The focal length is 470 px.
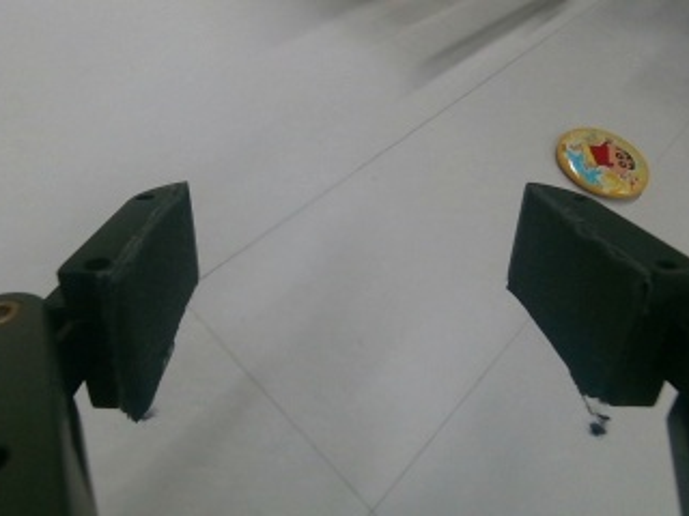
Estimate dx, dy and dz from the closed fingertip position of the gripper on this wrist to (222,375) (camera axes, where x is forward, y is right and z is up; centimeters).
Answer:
(4.1, -4.0, -4.2)

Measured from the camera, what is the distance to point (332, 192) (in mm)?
196

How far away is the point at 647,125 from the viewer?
10.10 inches

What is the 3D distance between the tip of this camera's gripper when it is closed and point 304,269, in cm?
6.9

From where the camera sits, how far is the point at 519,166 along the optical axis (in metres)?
0.223

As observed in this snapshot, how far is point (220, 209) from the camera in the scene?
181mm

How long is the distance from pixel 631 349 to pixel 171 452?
0.121 meters

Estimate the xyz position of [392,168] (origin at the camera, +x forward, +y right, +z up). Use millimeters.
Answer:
(208, 21, 40)

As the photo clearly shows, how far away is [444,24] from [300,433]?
24.1cm

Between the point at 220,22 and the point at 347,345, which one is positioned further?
the point at 220,22

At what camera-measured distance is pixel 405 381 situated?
0.159 m

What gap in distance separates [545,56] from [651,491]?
0.747ft

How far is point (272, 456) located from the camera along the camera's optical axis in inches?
5.49

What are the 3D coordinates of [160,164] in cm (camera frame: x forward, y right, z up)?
(18.7, -7.5, 3.8)

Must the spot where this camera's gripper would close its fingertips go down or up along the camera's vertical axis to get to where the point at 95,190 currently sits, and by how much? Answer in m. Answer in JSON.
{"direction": "up", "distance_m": 0.022}

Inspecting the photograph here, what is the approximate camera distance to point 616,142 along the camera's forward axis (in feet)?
0.771

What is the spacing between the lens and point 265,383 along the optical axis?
15.0 centimetres

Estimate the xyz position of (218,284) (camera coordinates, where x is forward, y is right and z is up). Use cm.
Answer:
(16.5, -4.5, -1.0)

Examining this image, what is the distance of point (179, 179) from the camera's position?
0.185 metres

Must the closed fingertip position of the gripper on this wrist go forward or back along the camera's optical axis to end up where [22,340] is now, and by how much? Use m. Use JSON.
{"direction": "back", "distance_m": 0.045}

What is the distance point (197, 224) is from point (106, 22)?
131 mm

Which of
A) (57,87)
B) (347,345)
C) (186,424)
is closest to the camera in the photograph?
(186,424)

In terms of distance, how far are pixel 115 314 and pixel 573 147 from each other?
22.2cm

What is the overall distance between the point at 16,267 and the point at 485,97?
0.735ft

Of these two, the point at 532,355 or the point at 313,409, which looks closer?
the point at 313,409

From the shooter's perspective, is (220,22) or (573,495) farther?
(220,22)

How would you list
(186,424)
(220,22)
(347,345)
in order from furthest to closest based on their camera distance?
(220,22)
(347,345)
(186,424)
